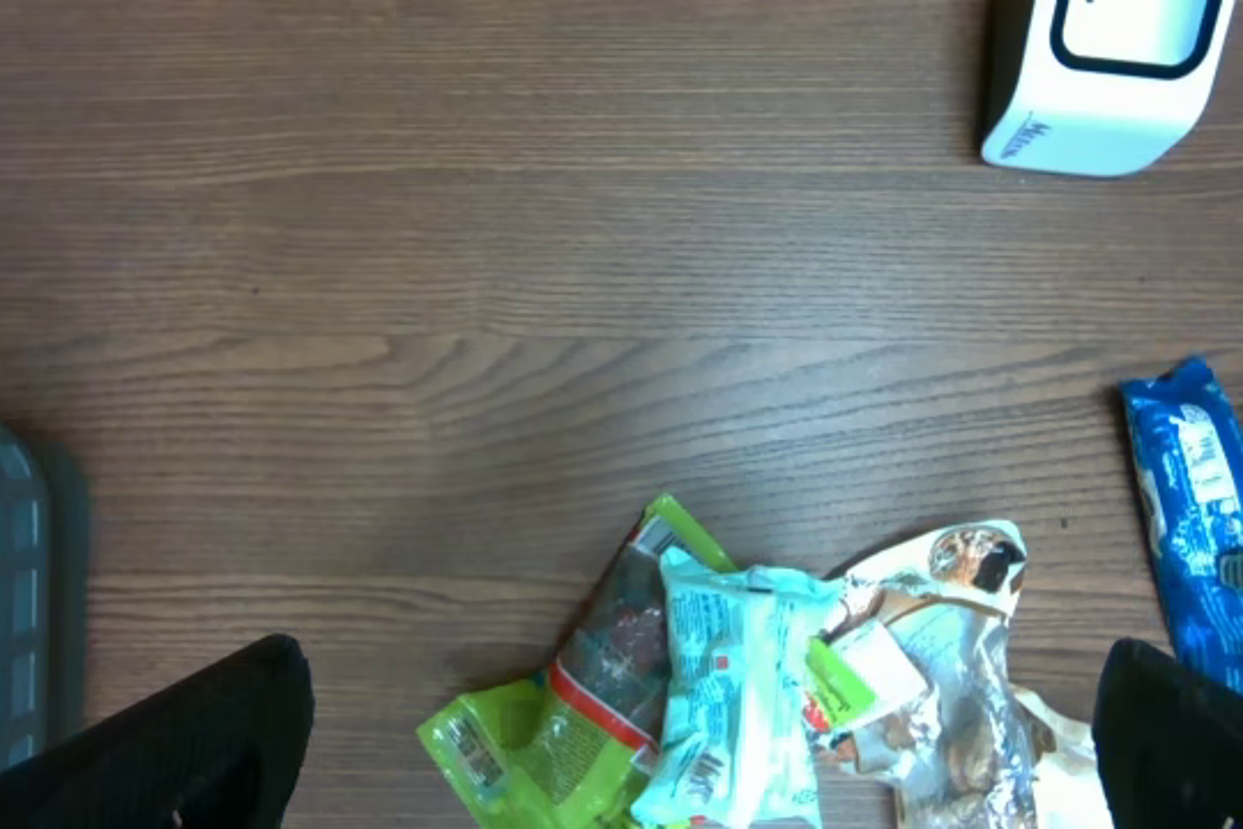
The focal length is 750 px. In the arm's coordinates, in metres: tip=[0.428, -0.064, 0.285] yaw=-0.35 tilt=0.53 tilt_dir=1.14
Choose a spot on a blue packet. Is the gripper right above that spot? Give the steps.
Blue packet: pixel (1239, 641)
Where the gripper would land: (667, 523)
Offset right in the image ≈ 0.281 m
Offset up in the image ≈ -0.056 m
Image right, in the arm's axes = (cos(yaw), sin(yaw)) = (cos(-0.35), sin(-0.35)) = (0.939, -0.343)
Image up, in the arm's axes = (-sin(yaw), cos(yaw)) = (0.343, 0.939)
Move = offset right × image right + offset up × image up = 0.281 × (0.939, -0.343) + (-0.056) × (0.343, 0.939) = (0.245, -0.149) m
Target = tip + move = (0.428, -0.064) + (0.245, -0.149) = (0.673, -0.213) m
Distance to move = √(0.245² + (-0.149)²) = 0.287 m
Lined up (within 0.02 m)? 0.287 ≥ 0.02, so no
